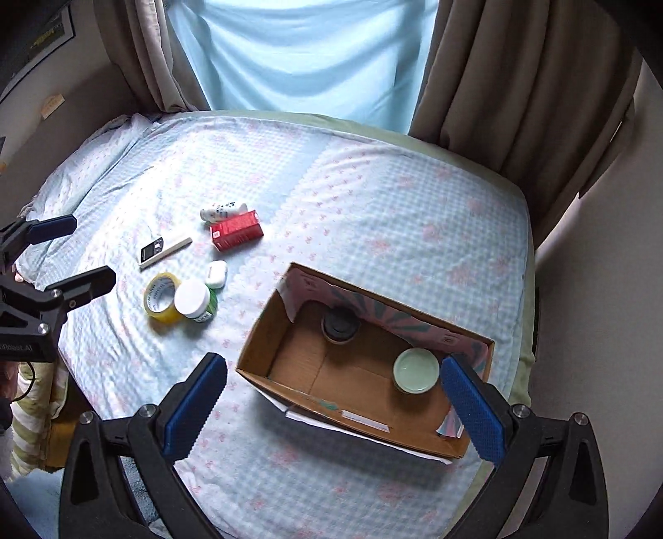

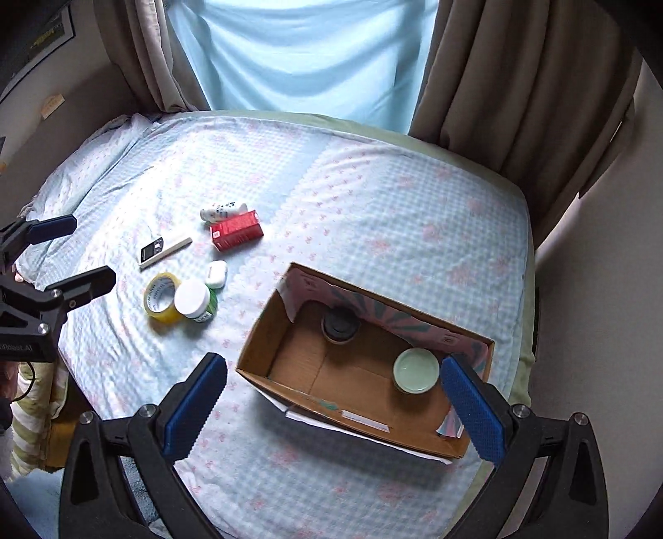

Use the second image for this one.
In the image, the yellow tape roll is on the left.
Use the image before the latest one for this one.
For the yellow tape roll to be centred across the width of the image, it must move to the right.
